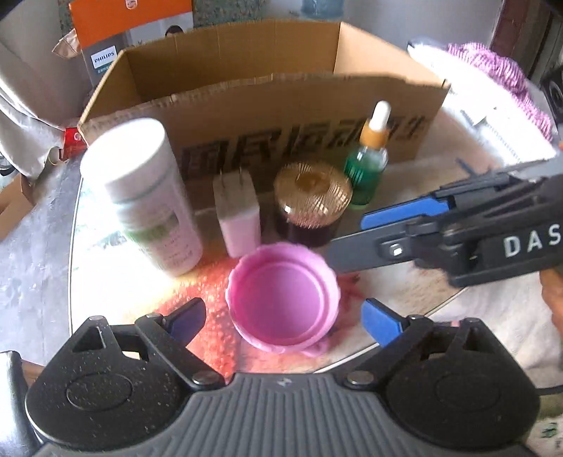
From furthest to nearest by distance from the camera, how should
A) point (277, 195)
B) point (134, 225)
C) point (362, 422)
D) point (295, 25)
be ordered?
point (295, 25), point (277, 195), point (134, 225), point (362, 422)

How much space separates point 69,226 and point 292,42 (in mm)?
990

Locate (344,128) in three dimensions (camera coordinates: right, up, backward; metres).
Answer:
(0.051, 0.094, -0.202)

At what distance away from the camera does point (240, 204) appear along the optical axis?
6.83 inches

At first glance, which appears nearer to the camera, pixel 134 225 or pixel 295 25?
pixel 134 225

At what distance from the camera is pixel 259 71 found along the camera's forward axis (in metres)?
0.328

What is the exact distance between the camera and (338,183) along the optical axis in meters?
0.193

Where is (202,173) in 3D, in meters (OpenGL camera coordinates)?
(-0.062, 0.051, -0.192)

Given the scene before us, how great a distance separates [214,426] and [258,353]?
0.437ft

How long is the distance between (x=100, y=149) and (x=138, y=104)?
0.221 m

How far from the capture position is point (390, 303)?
190 mm

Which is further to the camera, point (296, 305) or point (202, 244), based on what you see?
point (202, 244)

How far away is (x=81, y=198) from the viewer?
23.7 cm

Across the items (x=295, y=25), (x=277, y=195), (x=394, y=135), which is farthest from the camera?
(x=295, y=25)

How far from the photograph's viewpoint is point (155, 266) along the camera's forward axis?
0.584 feet

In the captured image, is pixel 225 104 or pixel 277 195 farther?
pixel 277 195

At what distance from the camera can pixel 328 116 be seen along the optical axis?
0.609 feet

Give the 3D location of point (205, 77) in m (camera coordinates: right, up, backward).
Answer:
(-0.110, 0.229, -0.308)

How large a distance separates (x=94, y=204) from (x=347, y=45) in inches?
15.68

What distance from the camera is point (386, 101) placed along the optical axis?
18.7 cm

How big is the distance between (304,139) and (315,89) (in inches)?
1.82

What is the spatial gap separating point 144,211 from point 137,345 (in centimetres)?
7.7

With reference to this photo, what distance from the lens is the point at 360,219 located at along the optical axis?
231 mm
